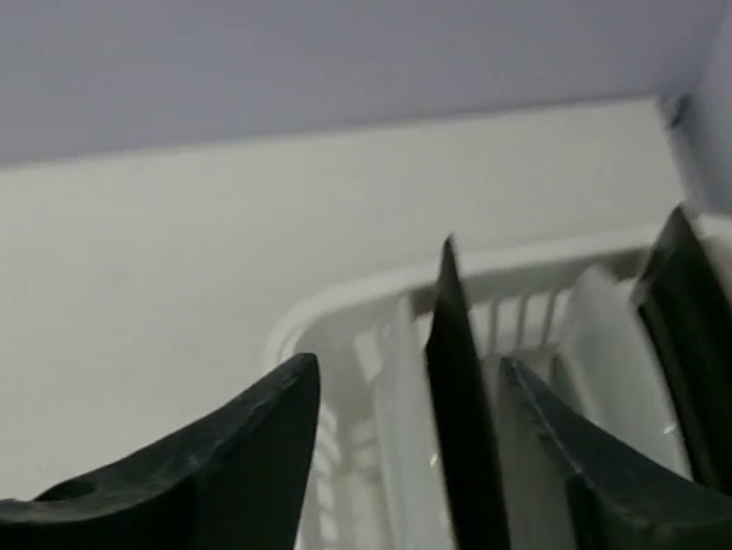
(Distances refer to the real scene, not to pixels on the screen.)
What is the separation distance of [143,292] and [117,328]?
0.123 feet

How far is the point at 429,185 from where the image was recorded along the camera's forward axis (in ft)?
2.06

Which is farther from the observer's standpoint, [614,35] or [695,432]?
[614,35]

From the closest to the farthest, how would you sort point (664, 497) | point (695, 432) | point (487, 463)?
point (664, 497), point (487, 463), point (695, 432)

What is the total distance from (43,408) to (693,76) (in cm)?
65.4

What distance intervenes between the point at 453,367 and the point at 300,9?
356 millimetres

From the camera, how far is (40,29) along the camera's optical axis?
0.56 meters

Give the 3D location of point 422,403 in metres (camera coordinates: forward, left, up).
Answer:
(0.298, -0.026, -0.057)

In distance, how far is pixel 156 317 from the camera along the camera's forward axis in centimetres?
59.3

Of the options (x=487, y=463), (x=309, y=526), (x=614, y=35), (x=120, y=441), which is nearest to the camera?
(x=487, y=463)

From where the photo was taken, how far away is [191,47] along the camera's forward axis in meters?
0.58

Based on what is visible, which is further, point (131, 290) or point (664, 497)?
point (131, 290)

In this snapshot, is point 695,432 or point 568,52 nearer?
point 695,432

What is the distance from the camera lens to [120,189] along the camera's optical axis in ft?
2.19

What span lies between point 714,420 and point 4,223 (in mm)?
629

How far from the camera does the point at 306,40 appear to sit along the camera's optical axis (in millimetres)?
580

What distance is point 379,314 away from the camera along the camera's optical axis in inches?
16.51

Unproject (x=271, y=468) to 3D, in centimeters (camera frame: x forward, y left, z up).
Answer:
(10.6, 1.4, -3.0)

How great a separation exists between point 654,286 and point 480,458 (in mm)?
151

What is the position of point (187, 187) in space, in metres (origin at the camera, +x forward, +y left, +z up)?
(0.658, 0.167, 0.083)

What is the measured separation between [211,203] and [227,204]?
1.5 cm

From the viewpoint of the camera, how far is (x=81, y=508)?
0.226 feet

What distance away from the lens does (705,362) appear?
1.042ft
